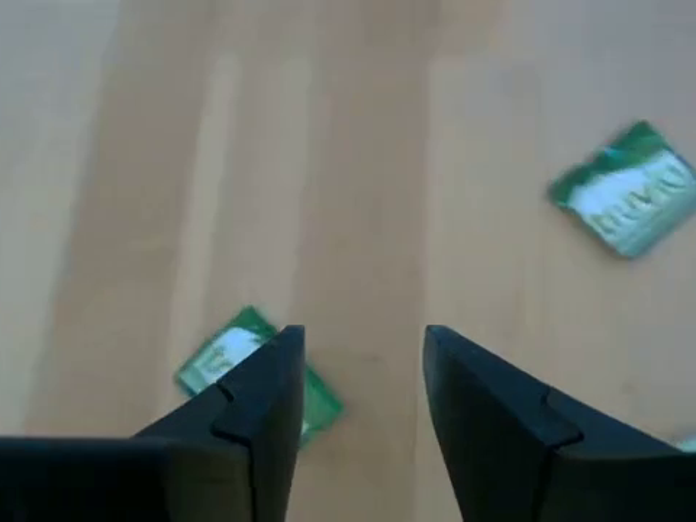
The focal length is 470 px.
What's the distance to point (625,179) from the camera position, in millimetres? A rough figure will do. about 189 millimetres
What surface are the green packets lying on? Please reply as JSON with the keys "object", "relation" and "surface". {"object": "green packets", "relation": "on", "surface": "light wooden surface"}
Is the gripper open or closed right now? It's open.
Say the depth of point (289,119). Give it in millimetres. A rough figure will do. about 194 millimetres
Would you say point (528,412) sits under 50 millimetres away from the camera? no
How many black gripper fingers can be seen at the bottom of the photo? There are two black gripper fingers.
What's the range from the camera to the packet located at (226,353), in millimetres? A rough figure will do. about 167 millimetres
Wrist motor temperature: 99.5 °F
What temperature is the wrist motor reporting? 99.5 °F
